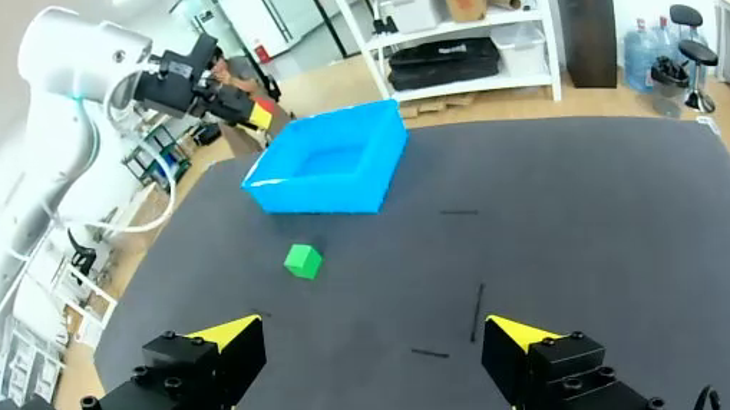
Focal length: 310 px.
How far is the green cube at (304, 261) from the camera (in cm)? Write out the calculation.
Physical size ~ 4.3 cm
Endpoints: (288, 254), (320, 268)
Apparent size = sqrt((320 - 288)**2 + (268 - 254)**2) = 35 px
Distance = focal length * physical size / apparent size = 310 * 4.3 / 35 = 38.1 cm
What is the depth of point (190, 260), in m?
0.506
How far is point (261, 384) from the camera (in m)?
0.286
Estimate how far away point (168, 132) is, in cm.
349.4
